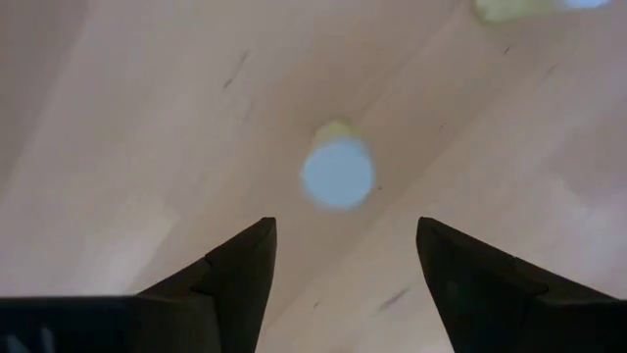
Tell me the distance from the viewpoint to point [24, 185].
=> 0.198 m
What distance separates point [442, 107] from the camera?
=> 0.170 m
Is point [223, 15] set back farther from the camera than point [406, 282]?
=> No
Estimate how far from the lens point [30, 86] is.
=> 0.175 m
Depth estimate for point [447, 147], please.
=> 0.178 m
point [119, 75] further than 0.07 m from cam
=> Yes
